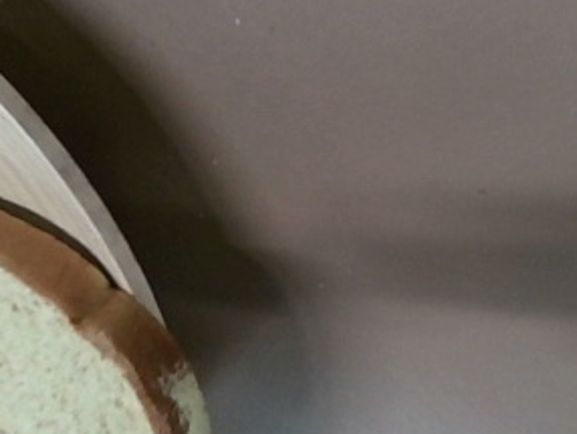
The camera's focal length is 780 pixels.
The camera depth at point <273, 225> is 24 cm.
The depth of point <224, 245> minus the depth of point <186, 370> comes out to 3 cm.
Relative to point <77, 380>, point <309, 424> is further back by 5 cm.
Looking through the camera, point <301, 184> is about 23 cm away.
In this image, the depth of point <446, 394> is roughly 25 cm.
